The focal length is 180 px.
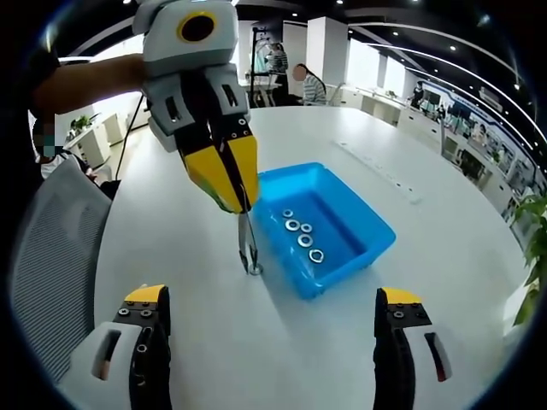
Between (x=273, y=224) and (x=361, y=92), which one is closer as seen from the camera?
(x=273, y=224)

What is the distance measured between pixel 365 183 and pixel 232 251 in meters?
0.28

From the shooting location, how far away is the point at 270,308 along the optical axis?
16.2 cm

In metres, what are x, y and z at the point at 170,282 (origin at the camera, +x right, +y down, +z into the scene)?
(-0.122, 0.086, 0.173)

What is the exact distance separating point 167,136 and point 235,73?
82 mm

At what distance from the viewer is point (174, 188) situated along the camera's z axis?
11.81 inches

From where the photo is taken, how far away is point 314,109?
2.535 feet

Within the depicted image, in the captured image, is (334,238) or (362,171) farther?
(362,171)

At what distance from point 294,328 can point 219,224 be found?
16.6cm

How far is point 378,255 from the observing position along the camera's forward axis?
0.15 metres

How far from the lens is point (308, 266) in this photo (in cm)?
19.7

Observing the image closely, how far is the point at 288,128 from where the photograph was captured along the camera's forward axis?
0.54m

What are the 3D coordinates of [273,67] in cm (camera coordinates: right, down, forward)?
(-1.8, -173.7, 171.6)

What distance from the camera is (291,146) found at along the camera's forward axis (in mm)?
430

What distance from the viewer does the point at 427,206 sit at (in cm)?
28.6

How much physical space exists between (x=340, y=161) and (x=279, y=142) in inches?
6.42

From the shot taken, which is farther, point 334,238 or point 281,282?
point 334,238

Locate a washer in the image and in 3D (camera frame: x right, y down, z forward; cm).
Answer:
[255,270], at (-2.2, 6.9, 19.4)
